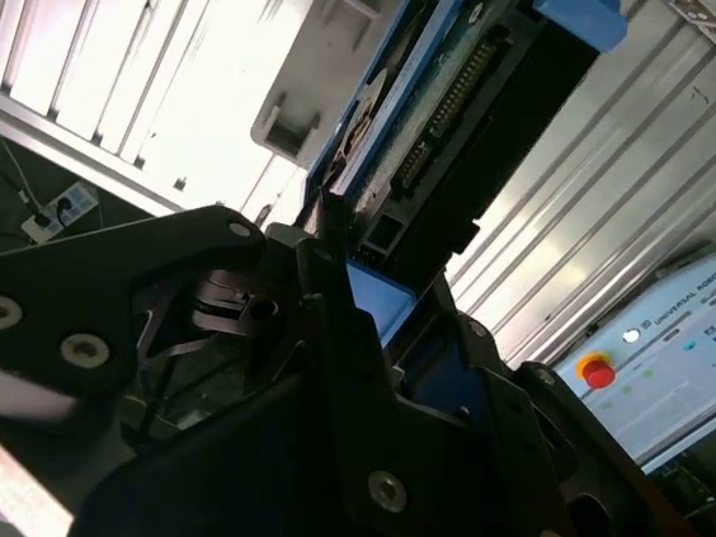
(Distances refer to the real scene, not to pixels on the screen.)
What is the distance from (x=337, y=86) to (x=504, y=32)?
0.323 metres

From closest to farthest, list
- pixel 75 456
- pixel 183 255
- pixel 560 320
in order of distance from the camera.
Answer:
pixel 75 456
pixel 183 255
pixel 560 320

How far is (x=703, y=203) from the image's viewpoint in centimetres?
49.1

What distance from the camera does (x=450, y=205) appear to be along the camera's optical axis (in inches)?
4.88

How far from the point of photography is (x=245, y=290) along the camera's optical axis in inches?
4.16

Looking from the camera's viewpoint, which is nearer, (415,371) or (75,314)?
(75,314)

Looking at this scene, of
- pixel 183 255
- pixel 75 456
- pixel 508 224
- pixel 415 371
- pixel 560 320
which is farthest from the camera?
pixel 560 320

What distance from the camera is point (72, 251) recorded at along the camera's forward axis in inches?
3.13

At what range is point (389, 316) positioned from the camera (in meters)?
0.129

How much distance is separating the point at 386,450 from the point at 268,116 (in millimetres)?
395

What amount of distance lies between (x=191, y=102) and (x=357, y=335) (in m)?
0.397

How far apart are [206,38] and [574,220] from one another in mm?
371

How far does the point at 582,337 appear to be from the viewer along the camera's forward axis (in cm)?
55.5

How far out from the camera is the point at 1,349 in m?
0.059

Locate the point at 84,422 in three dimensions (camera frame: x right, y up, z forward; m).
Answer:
(-0.035, -0.020, 0.062)

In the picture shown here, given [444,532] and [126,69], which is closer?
[444,532]

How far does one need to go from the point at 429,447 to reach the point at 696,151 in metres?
0.502

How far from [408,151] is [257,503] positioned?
0.090 m

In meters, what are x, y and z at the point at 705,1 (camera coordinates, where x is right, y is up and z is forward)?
(0.236, 0.182, 0.351)

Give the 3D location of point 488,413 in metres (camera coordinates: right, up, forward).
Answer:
(0.024, -0.026, 0.092)

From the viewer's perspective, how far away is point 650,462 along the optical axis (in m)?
0.629

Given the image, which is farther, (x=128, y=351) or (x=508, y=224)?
(x=508, y=224)

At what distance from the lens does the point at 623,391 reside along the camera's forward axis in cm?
56.2
